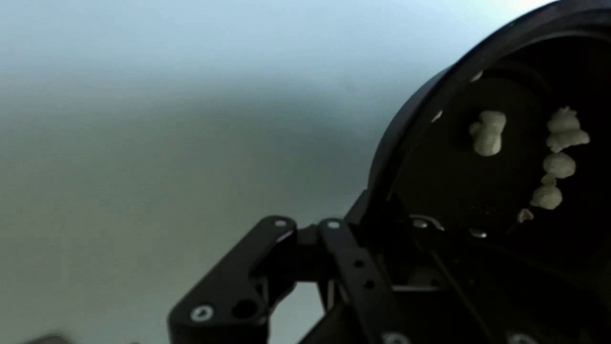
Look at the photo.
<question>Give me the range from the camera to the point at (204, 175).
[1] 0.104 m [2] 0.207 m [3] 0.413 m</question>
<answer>[2]</answer>
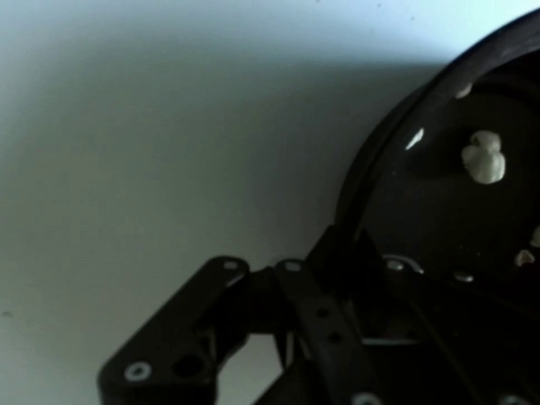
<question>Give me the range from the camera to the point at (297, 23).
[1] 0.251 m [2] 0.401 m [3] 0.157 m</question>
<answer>[3]</answer>
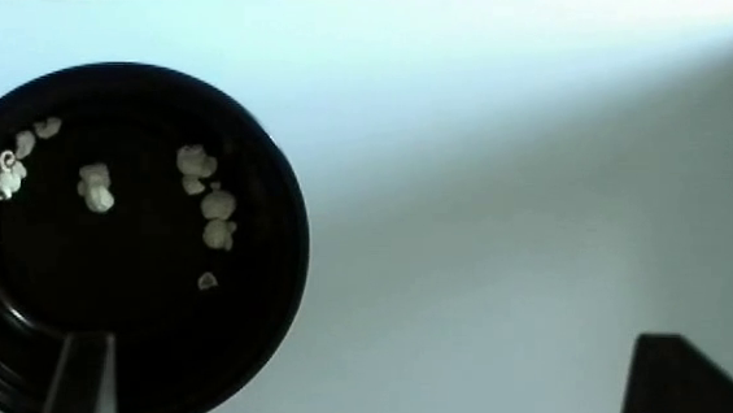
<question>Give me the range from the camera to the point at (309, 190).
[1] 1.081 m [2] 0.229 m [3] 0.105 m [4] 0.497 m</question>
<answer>[4]</answer>
